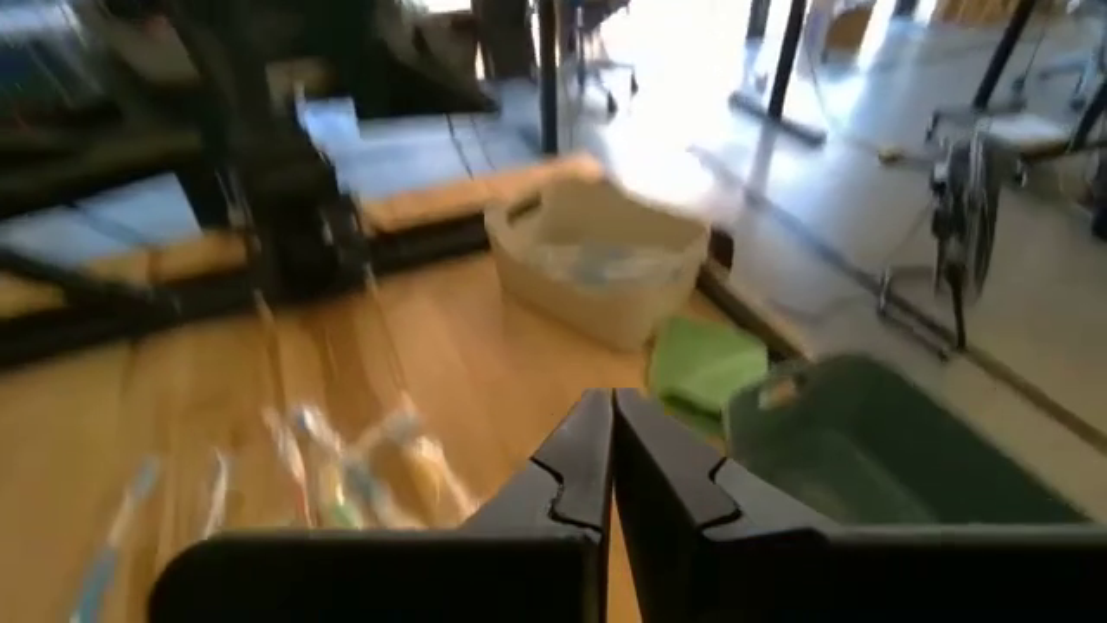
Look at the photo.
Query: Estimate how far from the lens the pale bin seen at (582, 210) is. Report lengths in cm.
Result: 63.0 centimeters
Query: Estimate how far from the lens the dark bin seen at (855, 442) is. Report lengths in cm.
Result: 42.8 centimeters
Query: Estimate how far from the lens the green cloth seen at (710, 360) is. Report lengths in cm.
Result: 48.7 centimeters
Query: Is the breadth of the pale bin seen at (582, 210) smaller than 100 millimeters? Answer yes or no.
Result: no
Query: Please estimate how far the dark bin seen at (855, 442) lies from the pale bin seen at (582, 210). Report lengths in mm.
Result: 357 millimeters
